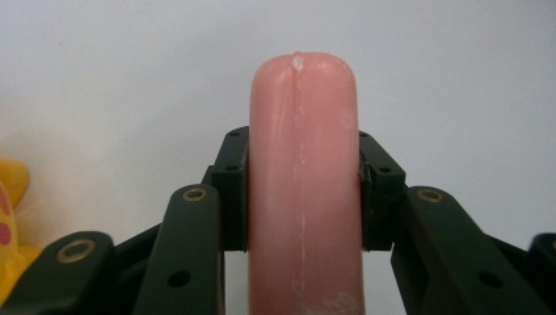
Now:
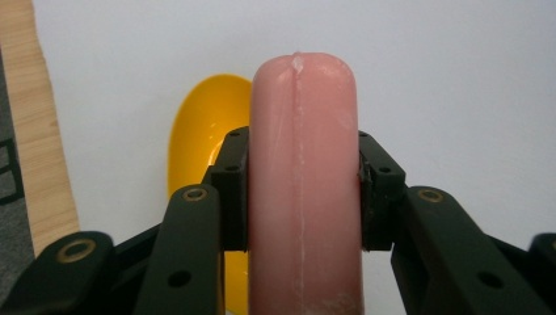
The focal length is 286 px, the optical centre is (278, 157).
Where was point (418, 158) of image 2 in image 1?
[210, 140]
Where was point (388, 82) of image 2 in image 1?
[171, 61]
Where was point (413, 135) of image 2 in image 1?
[203, 116]
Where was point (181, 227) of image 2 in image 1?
on the gripper
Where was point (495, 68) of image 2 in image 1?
[293, 19]
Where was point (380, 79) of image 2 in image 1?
[161, 60]
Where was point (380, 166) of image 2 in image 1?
on the gripper
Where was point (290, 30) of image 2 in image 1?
[48, 27]
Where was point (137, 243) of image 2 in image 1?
on the gripper
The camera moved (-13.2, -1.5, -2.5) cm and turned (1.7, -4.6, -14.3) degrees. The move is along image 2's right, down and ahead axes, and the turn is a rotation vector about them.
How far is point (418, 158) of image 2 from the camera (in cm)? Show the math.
In image 1: (210, 140)
Lens distortion: small
Corrected for the turn = (210, 140) rotated by (-1.7, 4.6, 14.3) degrees = (239, 135)
Shift in x = 239 - 418 = -179 px
Pixels from centre = 239 - 278 = -39 px
Depth = (focal length · move right - pixels from centre · move ahead) / shift = (286 · (-13.2) - (-39) · (-2.5)) / (-179) = (-3775.2 - 97.5) / (-179) = -3872.7 / (-179) = 21.6 cm
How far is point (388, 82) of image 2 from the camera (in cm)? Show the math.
In image 1: (171, 61)
Lens distortion: small
Corrected for the turn = (171, 61) rotated by (-1.7, 4.6, 14.3) degrees = (222, 53)
Shift in x = 222 - 388 = -166 px
Pixels from centre = 222 - 278 = -56 px
Depth = (focal length · move right - pixels from centre · move ahead) / shift = (286 · (-13.2) - (-56) · (-2.5)) / (-166) = (-3775.2 - 140) / (-166) = -3915.2 / (-166) = 23.6 cm
